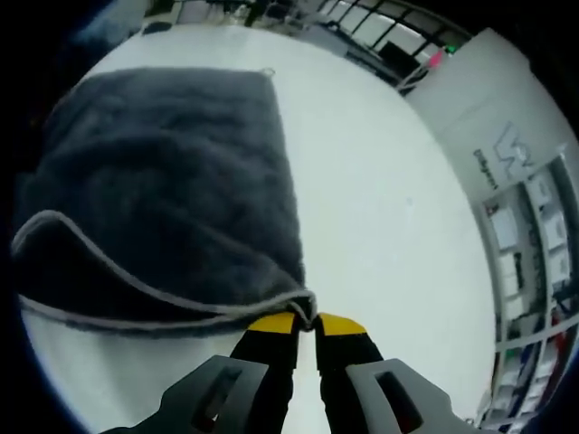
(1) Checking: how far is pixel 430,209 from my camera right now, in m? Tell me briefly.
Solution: Along the camera's viewing axis, pixel 430,209 is 0.301 metres out.
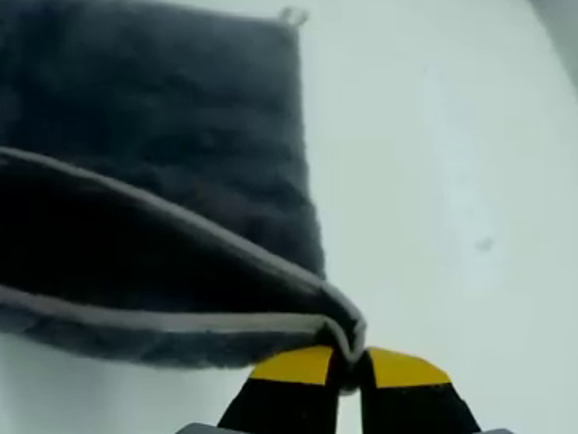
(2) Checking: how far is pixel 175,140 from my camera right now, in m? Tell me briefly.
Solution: Along the camera's viewing axis, pixel 175,140 is 0.215 metres out.
